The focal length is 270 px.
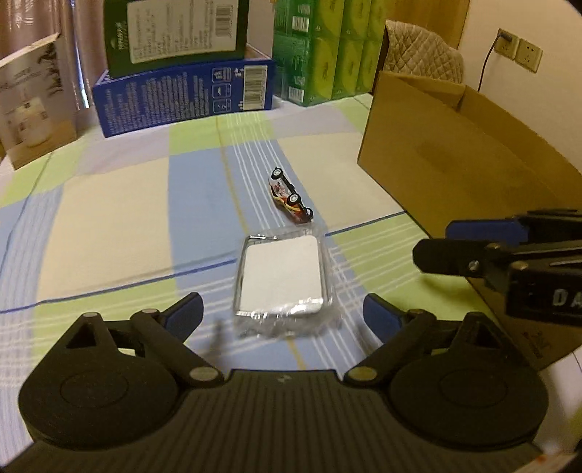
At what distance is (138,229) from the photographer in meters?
0.235

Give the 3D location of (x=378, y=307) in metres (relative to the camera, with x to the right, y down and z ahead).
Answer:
(0.046, 0.037, 0.122)

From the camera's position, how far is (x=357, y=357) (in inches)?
6.98

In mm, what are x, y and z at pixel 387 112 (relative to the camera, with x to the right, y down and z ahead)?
(113, -129, 264)

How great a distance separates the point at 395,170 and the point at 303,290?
19.2 centimetres

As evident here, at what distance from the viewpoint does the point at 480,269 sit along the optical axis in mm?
103

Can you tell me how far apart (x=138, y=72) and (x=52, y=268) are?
28.0cm

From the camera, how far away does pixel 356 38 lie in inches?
16.32

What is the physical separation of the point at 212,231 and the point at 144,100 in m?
0.250

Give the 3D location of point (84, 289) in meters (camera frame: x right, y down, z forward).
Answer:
(-0.172, 0.051, 0.184)

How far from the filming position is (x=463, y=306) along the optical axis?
8.25 inches

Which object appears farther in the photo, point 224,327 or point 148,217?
point 148,217

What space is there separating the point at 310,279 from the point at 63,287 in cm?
21.6

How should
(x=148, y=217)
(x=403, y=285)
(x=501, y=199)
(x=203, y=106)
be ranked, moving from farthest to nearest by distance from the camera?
(x=203, y=106) > (x=148, y=217) > (x=403, y=285) > (x=501, y=199)

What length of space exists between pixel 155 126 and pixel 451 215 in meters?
0.414

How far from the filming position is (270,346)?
179 mm

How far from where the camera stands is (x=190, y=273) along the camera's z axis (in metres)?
0.212

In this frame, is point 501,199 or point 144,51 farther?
point 144,51

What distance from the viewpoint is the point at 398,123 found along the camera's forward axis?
255 millimetres

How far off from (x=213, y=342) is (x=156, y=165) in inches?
9.00

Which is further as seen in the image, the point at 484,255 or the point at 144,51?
the point at 144,51

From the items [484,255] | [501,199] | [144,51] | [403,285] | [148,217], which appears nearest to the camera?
[484,255]

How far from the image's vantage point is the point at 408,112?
9.30 inches
